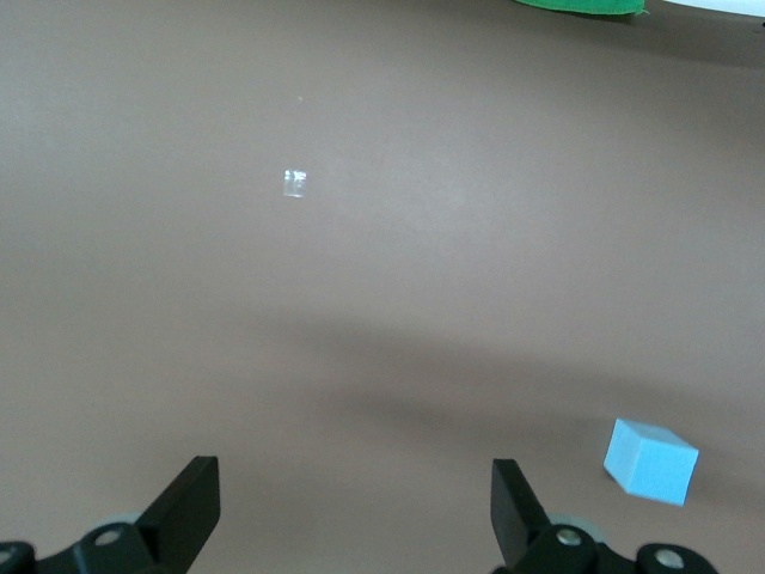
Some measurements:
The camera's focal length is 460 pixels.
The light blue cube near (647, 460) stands 52 millimetres high.
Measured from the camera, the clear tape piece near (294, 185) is 525 millimetres away.
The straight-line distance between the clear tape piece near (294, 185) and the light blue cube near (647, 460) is 485 millimetres.
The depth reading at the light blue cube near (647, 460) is 486 millimetres.
